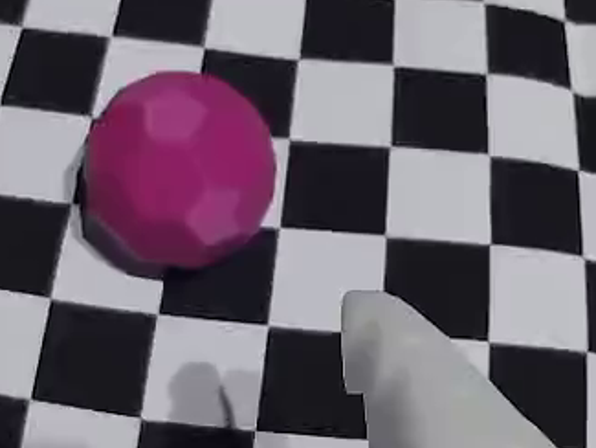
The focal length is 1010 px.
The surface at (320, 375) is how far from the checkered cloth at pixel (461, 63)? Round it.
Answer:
The distance separating the checkered cloth at pixel (461, 63) and the surface at (320, 375) is roughly 0.08m.
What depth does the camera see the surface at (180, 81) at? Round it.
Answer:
From the lens, the surface at (180, 81) is about 0.17m away.
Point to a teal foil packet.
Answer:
This image doesn't seem to have a teal foil packet in it.
